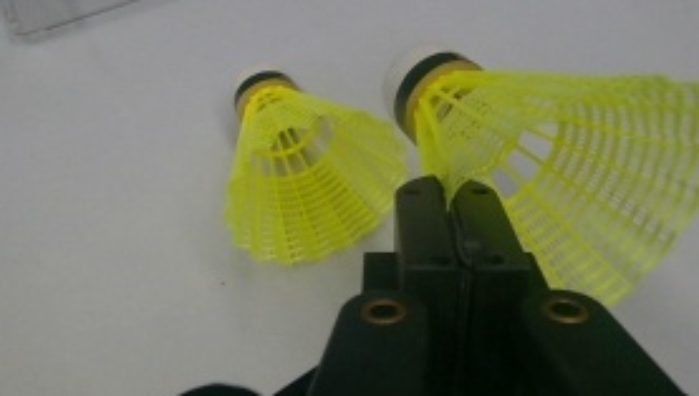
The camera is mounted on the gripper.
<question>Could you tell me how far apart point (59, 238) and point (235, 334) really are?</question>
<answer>They're about 3 inches apart.</answer>
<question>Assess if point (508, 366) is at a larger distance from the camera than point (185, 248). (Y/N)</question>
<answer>N</answer>
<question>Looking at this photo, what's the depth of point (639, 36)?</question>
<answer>It's 10 inches away.</answer>
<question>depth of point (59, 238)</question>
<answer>It's roughly 8 inches from the lens.</answer>
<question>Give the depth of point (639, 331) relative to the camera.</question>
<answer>Somewhere near 8 inches.</answer>
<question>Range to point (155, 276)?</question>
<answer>About 8 inches.</answer>
